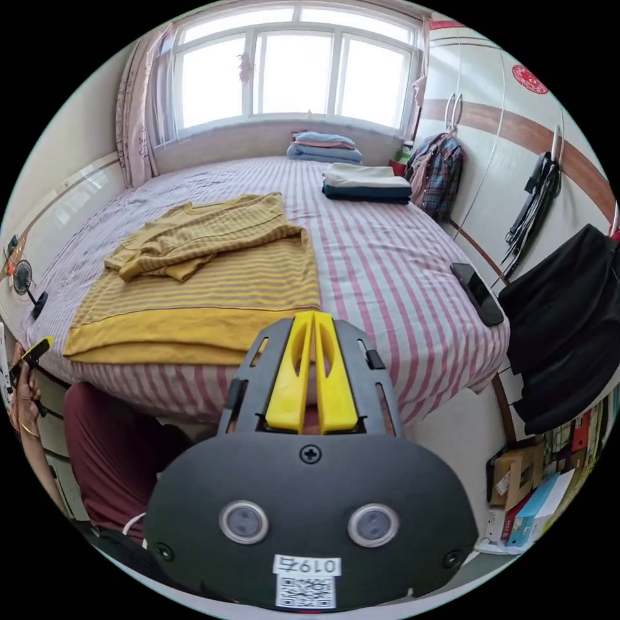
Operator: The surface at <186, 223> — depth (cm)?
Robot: Around 60.0cm
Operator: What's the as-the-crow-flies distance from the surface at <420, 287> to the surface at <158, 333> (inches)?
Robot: Around 26.6in
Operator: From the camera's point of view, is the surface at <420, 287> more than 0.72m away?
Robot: No
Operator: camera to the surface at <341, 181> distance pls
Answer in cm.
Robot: Around 80.1cm
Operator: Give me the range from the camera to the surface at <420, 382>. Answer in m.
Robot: Around 0.361m
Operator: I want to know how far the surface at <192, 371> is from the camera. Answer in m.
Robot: Around 0.300m
